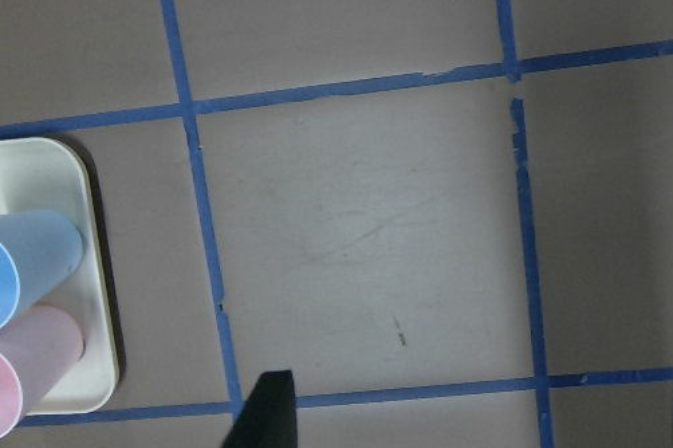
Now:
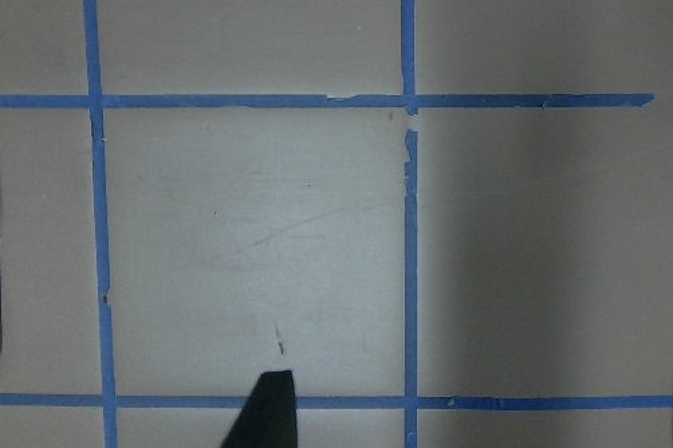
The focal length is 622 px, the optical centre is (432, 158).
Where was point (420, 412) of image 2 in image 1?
[552, 391]
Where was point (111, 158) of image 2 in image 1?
[210, 165]
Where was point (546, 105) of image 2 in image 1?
[661, 54]
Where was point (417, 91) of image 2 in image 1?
[519, 57]
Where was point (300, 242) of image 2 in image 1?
[411, 229]
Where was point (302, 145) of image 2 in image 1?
[402, 129]
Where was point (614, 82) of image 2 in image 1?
out of view
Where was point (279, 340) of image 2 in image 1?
[399, 331]
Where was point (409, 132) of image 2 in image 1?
[514, 101]
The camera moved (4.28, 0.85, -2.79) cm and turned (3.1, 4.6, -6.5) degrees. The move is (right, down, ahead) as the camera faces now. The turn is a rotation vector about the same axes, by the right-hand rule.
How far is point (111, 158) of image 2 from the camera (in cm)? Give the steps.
Match in image 1: (210, 165)
Lens distortion: small
Corrected for the turn = (210, 165) rotated by (-3.1, -4.6, 6.5) degrees = (150, 170)
Shift in x = 150 − 111 = 39 px
Pixels from centre = 150 − 432 = -282 px
Depth = (focal length × move right − pixels from centre × move ahead) ÷ shift = (622 × 4.28 − (-282) × (-2.79)) ÷ 39 = (2662.16 − 786.78) ÷ 39 = 1875.38 ÷ 39 = 48.1 cm
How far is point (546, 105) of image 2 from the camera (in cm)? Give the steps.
Match in image 1: (661, 54)
Lens distortion: small
Corrected for the turn = (661, 54) rotated by (-3.1, -4.6, 6.5) degrees = (613, 113)
Shift in x = 613 − 546 = 67 px
Pixels from centre = 613 − 432 = 181 px
Depth = (focal length × move right − pixels from centre × move ahead) ÷ shift = (622 × 4.28 − 181 × (-2.79)) ÷ 67 = (2662.16 − (-504.99)) ÷ 67 = 3167.15 ÷ 67 = 47.3 cm
